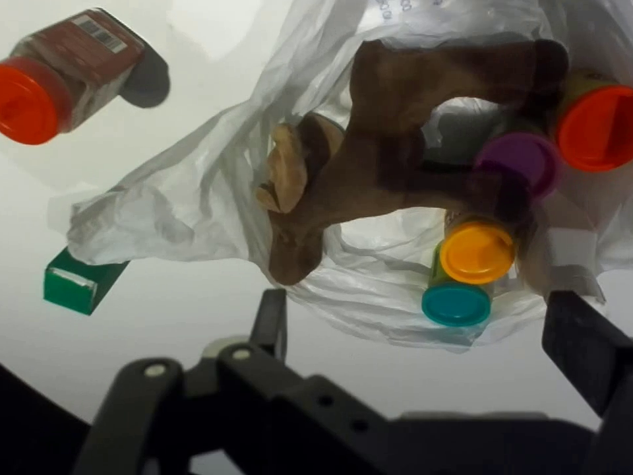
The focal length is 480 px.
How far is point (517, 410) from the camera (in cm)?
53.5
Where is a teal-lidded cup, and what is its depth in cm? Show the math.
Location: (456, 305)
Opposite edges: (430, 277), (481, 322)
Size in the image = sqrt((481 - 430)^2 + (322 - 277)^2) = 68 px
True size ≈ 5.1 cm
Distance = focal length * true size / size in the image = 480 * 5.1 / 68 = 36.0 cm
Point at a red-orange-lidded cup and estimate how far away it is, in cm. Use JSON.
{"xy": [606, 129], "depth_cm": 28.2}
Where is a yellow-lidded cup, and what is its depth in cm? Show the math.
Location: (477, 253)
Opposite edges: (440, 245), (514, 260)
Size in the image = sqrt((514 - 440)^2 + (260 - 245)^2) = 76 px
True size ≈ 5.3 cm
Distance = focal length * true size / size in the image = 480 * 5.3 / 76 = 33.5 cm
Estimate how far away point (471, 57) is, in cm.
27.4
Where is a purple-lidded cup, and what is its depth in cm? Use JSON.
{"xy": [522, 154], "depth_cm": 29.6}
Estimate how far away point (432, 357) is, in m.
0.499
